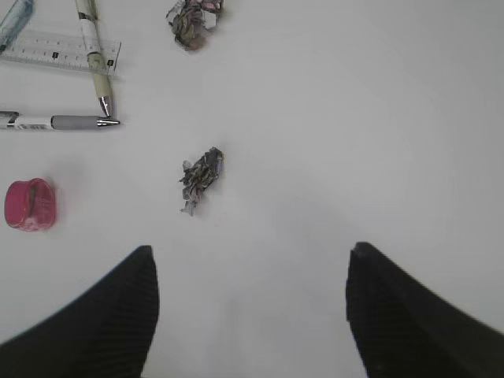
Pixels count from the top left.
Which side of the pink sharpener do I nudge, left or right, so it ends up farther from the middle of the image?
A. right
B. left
A

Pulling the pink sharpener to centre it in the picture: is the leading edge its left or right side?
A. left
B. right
B

